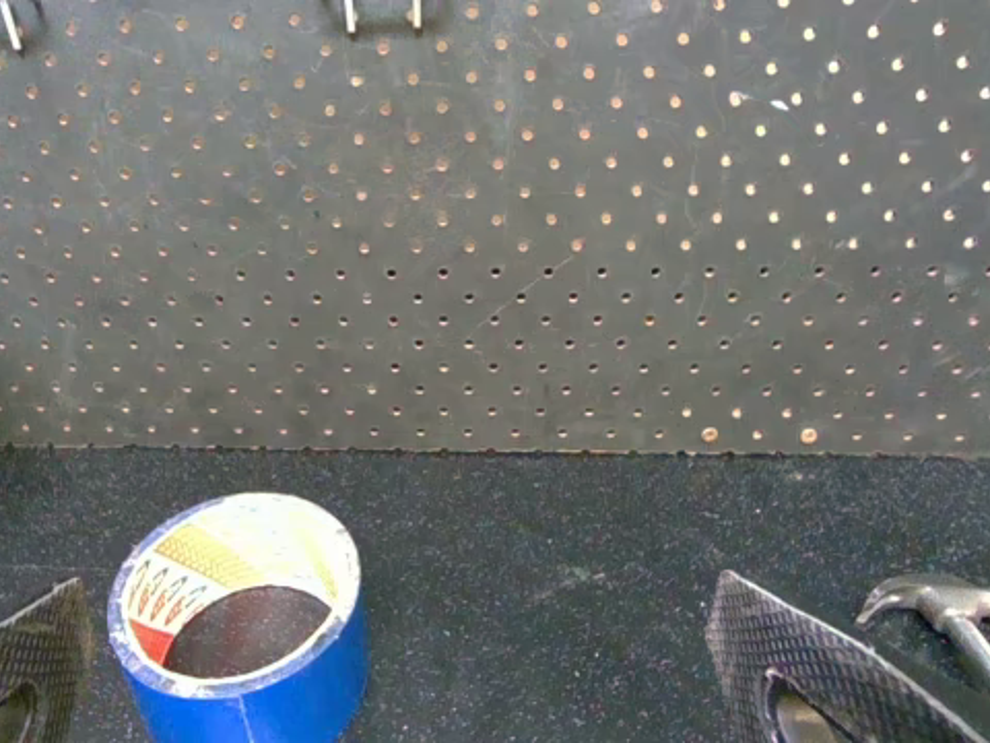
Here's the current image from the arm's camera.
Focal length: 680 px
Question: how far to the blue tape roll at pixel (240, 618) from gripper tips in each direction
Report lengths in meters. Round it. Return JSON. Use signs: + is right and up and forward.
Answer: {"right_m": -0.07, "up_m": -0.15, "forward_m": 0.13}

